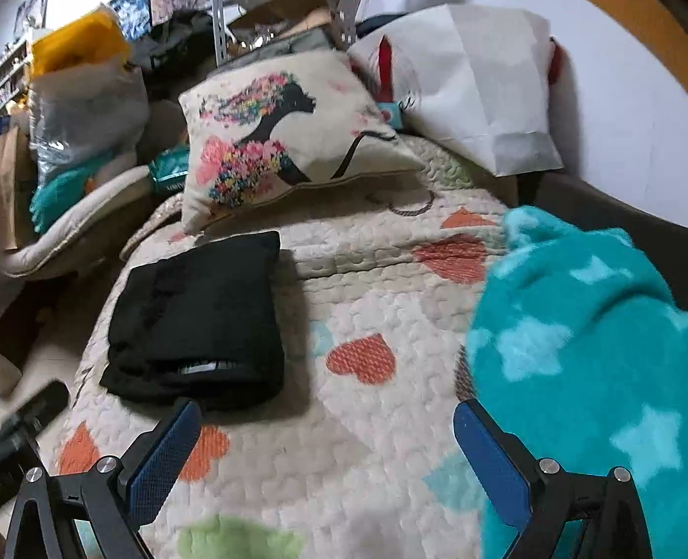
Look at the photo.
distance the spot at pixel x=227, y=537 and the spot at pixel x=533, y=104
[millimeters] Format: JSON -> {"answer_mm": 676}
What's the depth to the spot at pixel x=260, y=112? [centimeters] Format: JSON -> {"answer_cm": 42.5}
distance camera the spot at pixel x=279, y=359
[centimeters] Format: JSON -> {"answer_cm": 23.5}
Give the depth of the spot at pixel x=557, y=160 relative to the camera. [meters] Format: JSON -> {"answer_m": 0.416}
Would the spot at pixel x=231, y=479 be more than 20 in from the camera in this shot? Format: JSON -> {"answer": false}
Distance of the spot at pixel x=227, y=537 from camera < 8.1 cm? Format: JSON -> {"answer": false}
